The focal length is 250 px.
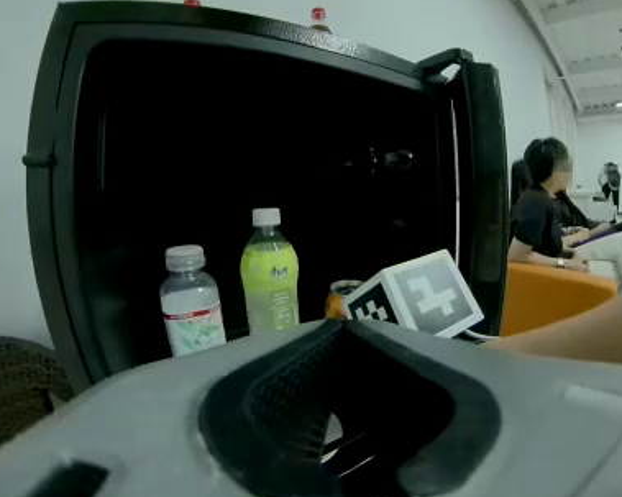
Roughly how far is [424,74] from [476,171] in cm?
12.4

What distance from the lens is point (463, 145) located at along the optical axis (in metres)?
0.216

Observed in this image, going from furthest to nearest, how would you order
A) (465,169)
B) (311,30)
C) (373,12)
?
(373,12) > (465,169) > (311,30)

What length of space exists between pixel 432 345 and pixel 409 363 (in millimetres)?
17

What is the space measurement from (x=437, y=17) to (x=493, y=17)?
3.171ft

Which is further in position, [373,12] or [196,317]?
[373,12]

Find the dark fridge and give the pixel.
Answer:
(63, 194)

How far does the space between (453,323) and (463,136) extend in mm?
190

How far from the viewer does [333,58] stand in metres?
0.168

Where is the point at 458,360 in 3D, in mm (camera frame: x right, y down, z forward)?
(46, 38, 71)

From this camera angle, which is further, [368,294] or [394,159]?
[394,159]

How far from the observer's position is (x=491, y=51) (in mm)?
1021

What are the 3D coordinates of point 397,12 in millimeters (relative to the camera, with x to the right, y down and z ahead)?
(314, -896, 644)

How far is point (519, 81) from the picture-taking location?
50.93 inches

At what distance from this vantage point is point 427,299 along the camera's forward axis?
0.170 meters

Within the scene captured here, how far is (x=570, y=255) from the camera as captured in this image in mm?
845

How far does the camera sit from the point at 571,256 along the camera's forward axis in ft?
2.746

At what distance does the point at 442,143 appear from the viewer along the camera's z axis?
23.6 cm
